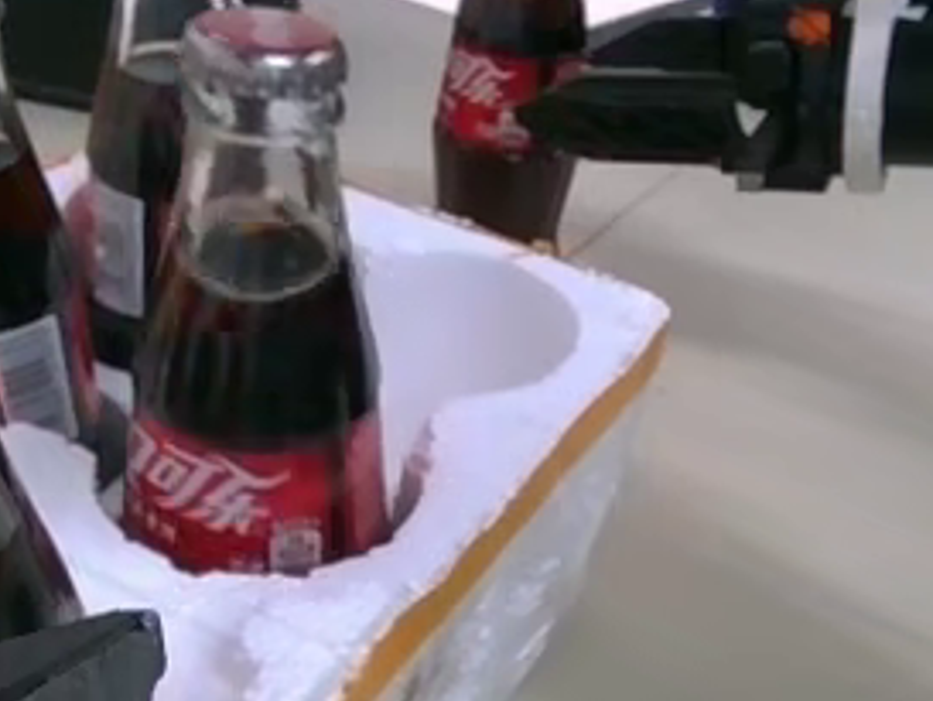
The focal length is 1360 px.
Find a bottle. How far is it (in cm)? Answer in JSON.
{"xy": [254, 422], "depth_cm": 25.9}
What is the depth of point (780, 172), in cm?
42.1
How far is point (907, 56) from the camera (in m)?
0.393
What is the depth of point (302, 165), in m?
0.240
